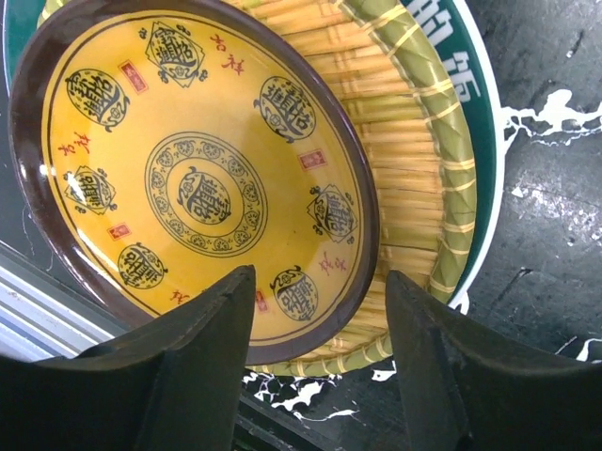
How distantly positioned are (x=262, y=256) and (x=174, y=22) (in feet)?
0.296

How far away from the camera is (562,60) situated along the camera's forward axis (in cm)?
11.8

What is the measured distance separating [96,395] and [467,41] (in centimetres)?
11.1

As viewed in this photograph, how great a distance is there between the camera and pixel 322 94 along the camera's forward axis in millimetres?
121

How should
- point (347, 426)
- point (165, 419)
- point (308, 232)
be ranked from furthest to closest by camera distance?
point (347, 426), point (308, 232), point (165, 419)

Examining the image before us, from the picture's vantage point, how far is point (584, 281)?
146 millimetres

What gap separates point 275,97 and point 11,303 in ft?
0.989

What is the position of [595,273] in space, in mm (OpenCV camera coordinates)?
(110, 18, 144)

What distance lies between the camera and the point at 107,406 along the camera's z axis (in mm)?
50

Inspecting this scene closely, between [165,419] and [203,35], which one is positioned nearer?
[165,419]

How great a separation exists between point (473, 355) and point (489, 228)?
0.221 feet

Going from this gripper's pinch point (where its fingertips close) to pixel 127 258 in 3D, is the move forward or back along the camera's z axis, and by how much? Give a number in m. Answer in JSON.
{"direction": "forward", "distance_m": 0.044}

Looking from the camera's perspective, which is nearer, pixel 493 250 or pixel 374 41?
pixel 374 41

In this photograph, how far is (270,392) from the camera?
25.0 centimetres

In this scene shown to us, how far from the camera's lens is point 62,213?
0.187 metres

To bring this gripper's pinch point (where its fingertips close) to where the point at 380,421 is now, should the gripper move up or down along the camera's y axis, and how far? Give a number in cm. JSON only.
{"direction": "down", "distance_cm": 9.2}

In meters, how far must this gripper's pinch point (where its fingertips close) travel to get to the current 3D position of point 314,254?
0.013

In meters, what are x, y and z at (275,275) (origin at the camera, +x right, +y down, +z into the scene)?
(-0.011, 0.021, 0.173)

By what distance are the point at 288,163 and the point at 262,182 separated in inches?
0.55

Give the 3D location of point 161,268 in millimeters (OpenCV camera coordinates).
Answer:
(-64, 20, 191)

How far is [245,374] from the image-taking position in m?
0.250

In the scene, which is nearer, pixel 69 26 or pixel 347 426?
pixel 69 26

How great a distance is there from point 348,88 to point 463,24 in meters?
0.035

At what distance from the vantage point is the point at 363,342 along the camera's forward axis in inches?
6.50

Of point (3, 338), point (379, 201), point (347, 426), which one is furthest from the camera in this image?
point (3, 338)

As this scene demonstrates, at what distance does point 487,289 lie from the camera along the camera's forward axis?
16.3 cm

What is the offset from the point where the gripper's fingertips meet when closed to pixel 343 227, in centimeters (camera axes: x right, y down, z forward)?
(0.9, -1.8, -0.1)
